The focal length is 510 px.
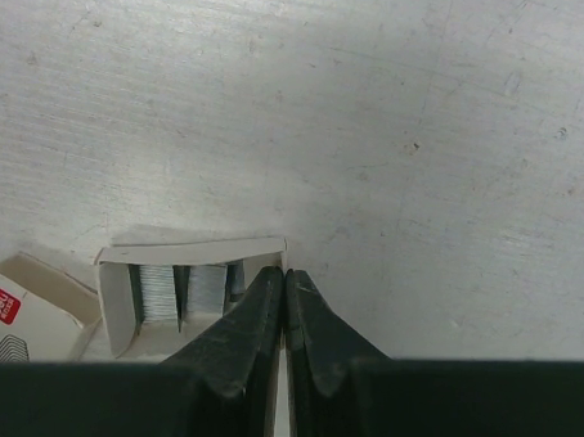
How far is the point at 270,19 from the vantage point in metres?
0.132

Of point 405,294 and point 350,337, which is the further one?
point 405,294

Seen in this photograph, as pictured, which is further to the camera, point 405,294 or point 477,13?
point 405,294

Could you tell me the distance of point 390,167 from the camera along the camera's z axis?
145mm

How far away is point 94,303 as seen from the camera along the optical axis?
151 mm

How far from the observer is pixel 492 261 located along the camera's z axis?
0.154 meters

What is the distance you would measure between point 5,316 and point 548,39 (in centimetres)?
16.8

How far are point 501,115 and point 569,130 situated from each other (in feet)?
0.068

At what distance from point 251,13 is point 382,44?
3.6 centimetres

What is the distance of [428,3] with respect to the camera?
13.1cm

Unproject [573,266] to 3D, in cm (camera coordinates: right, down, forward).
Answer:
(8.7, 1.5, 15.6)

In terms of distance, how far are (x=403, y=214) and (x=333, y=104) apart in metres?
0.038

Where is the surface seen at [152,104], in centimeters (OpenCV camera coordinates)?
(-3.8, -3.1, 13.8)

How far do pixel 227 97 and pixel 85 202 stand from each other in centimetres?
5.1

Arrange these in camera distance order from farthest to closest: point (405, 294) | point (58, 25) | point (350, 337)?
point (405, 294) > point (58, 25) > point (350, 337)

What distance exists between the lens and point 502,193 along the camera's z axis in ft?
0.485

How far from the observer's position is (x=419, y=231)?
0.151 meters

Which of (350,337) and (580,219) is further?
(580,219)

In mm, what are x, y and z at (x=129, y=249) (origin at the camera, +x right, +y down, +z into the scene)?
(-48, 9, 149)

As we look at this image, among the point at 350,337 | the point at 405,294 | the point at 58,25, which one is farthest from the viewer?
the point at 405,294

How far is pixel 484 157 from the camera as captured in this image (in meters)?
0.144

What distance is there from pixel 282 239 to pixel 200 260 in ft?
0.081

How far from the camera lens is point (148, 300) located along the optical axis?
152 mm
